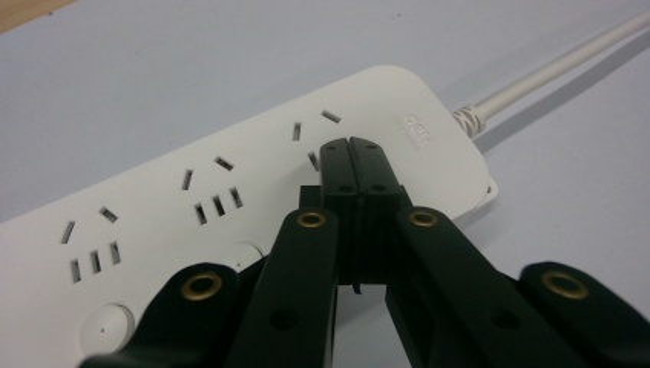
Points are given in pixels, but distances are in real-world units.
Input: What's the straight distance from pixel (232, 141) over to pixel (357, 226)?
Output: Approx. 6.3 cm.
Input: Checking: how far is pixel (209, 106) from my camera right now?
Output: Approx. 16.9 cm.
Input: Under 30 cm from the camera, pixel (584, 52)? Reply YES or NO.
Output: YES.
